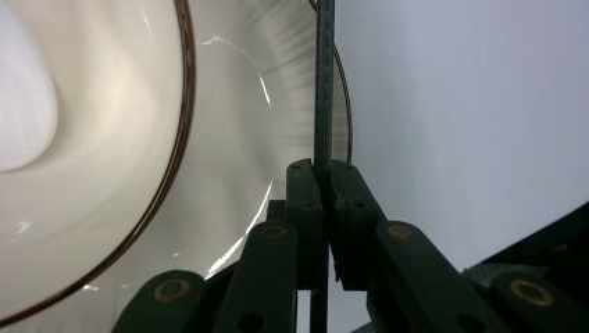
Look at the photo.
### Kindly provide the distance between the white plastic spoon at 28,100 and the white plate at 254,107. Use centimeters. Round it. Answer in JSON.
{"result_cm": 7}

